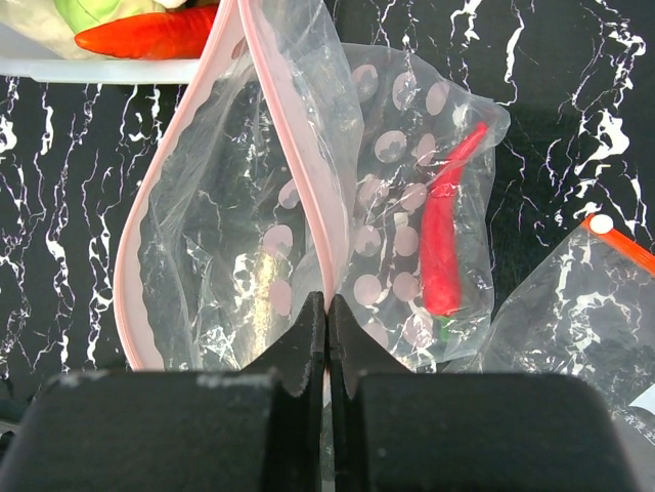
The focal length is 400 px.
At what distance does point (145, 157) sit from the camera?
41.0cm

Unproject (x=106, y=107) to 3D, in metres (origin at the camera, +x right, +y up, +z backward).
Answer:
(-0.237, 0.151, -0.418)

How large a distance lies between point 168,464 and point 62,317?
0.489m

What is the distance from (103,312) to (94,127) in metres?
0.195

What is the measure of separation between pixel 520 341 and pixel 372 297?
13.4cm

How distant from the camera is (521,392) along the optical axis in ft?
0.109

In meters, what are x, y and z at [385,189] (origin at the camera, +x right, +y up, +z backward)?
(0.048, 0.055, -0.362)

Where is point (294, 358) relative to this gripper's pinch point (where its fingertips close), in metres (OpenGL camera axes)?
(-0.006, -0.004, 0.062)

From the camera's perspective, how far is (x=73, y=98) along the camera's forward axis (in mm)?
425

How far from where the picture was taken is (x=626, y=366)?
332 mm

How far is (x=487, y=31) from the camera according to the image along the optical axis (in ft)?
1.154

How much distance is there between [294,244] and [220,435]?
1.148ft

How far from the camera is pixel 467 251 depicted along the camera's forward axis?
35.3cm

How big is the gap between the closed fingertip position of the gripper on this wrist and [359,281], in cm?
21.6

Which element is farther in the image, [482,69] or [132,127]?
[132,127]

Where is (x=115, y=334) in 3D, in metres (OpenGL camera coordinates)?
(-0.228, -0.089, -0.418)

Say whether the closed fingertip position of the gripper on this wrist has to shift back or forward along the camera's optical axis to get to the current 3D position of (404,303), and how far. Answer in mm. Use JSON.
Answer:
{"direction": "forward", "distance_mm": 211}

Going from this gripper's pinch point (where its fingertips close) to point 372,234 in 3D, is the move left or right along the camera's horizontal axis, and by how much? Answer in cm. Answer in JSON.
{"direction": "right", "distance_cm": 3.8}

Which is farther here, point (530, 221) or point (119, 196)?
point (119, 196)

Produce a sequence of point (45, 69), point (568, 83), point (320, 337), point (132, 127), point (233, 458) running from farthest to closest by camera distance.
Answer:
point (132, 127)
point (568, 83)
point (45, 69)
point (320, 337)
point (233, 458)

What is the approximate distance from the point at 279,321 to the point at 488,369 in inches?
7.62

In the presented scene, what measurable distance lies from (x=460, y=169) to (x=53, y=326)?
0.449 m

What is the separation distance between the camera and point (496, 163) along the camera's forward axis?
1.150 feet

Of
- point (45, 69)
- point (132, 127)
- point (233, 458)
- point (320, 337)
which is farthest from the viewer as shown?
point (132, 127)

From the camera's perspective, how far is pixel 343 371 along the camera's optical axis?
0.079 m

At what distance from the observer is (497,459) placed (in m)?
0.030

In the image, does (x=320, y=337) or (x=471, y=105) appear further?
(x=471, y=105)
